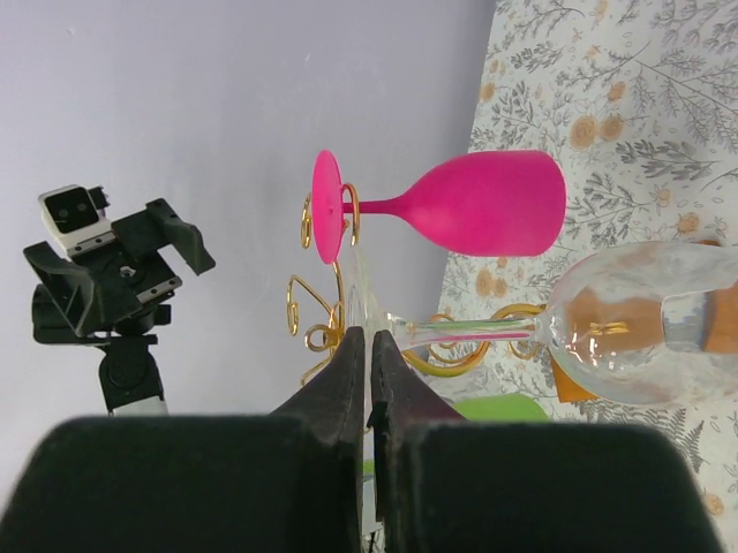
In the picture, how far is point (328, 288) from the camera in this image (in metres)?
0.820

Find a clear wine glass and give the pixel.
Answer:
[646, 323]

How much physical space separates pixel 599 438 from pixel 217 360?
2.699 ft

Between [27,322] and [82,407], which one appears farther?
[82,407]

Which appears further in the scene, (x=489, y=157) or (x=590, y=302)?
(x=489, y=157)

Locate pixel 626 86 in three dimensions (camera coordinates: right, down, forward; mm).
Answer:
(274, -210, 482)

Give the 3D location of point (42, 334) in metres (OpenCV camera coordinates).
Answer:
(-0.354, 0.057, 0.477)

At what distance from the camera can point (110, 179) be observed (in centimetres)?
64.3

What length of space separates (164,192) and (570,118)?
574 mm

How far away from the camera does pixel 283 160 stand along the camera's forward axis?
0.719 metres

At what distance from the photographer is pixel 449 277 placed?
81.5 centimetres

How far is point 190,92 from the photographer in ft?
2.110

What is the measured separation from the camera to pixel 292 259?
2.554 feet

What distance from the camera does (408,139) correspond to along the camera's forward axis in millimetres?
779

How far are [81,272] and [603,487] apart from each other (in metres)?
0.431

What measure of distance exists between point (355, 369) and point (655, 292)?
0.125 metres

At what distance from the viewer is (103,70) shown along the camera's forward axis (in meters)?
0.599

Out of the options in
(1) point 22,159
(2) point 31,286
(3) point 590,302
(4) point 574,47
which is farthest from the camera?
(2) point 31,286
